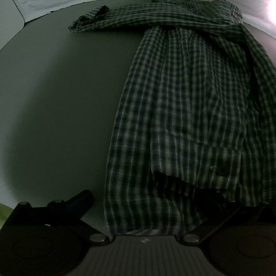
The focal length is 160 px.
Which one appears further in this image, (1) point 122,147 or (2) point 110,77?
(2) point 110,77

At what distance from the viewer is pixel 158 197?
0.133m

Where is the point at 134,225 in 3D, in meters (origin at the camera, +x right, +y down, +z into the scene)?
(-0.004, 0.077, 0.125)

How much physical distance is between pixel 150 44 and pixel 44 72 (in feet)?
0.623

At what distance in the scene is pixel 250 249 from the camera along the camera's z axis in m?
0.037

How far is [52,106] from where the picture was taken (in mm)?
197

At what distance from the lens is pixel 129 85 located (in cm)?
18.1

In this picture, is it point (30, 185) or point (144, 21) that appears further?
point (144, 21)

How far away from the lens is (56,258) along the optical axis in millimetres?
40

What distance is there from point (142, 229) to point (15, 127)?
225 mm

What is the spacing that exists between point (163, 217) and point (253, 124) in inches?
6.15

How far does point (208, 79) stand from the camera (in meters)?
0.172

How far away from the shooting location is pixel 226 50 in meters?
0.206

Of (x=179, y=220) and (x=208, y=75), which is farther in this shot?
(x=208, y=75)

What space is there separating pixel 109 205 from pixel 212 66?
0.224 meters

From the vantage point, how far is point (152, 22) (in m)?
0.242

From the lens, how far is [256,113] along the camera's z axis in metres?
0.166

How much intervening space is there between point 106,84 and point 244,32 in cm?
25.9

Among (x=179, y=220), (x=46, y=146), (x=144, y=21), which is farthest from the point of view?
(x=144, y=21)

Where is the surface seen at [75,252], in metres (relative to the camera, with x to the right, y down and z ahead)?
(-0.025, 0.043, 0.045)

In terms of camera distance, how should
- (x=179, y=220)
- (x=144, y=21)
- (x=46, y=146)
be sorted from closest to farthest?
(x=179, y=220) < (x=46, y=146) < (x=144, y=21)

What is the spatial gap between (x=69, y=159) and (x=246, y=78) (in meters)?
0.268

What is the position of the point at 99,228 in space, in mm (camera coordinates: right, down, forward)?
(-39, 88, 134)
